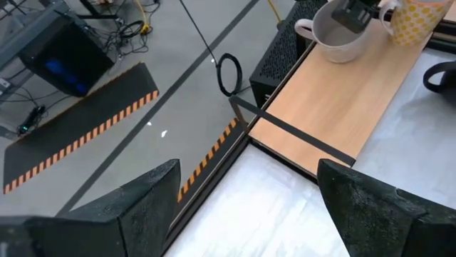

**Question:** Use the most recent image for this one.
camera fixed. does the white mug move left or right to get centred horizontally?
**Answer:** left

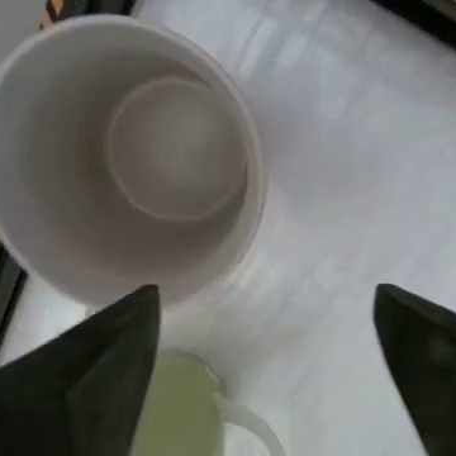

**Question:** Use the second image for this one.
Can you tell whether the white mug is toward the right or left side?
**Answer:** left

